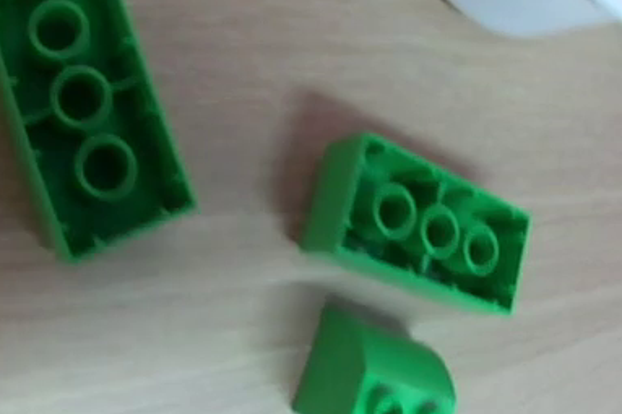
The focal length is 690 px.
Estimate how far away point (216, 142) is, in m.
0.173
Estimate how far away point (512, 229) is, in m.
0.199
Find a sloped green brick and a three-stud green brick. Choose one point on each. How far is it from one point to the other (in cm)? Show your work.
Sloped green brick: at (375, 380), depth ≈ 16.2 cm
Three-stud green brick: at (416, 219), depth ≈ 18.1 cm
Difference across the image ≈ 4.0 cm
Depth difference = 18.1 - 16.2 = 1.9 cm
Total distance = √(difference across the image² + depth difference²) = √(4.0² + 1.9²) = 4.4 cm
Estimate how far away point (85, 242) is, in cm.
13.7
